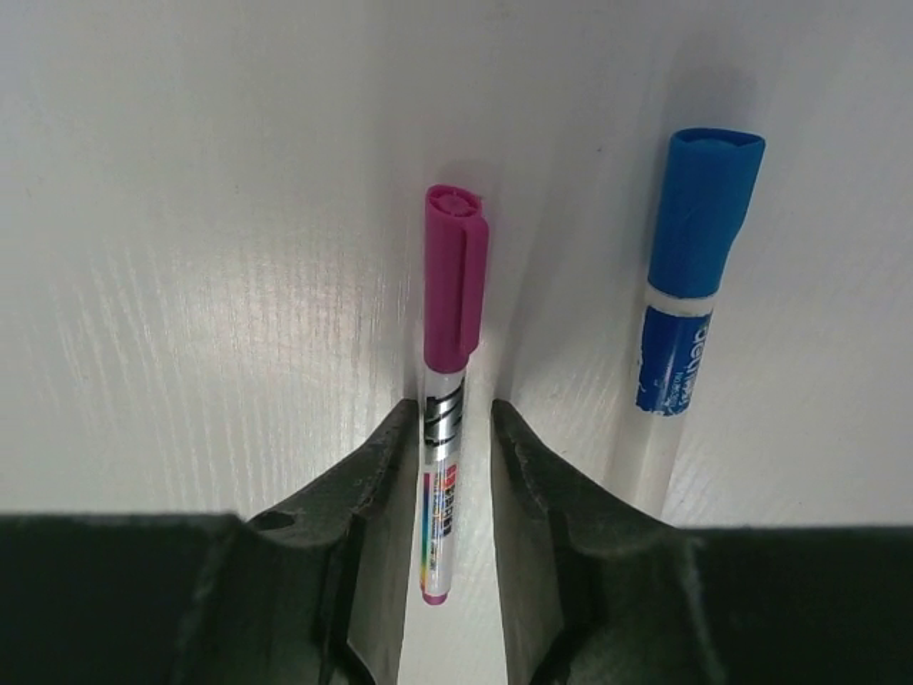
If a card slides sideways across the lens and the magenta cap at (x=452, y=278) is still visible after the glossy blue cap at (x=699, y=214) is hidden, which side did the card come from, left or right? Answer: Right.
A horizontal scan of the image sees the glossy blue cap at (x=699, y=214) before the magenta cap at (x=452, y=278). At which edge, left or right, does the scan finish? Answer: Left.
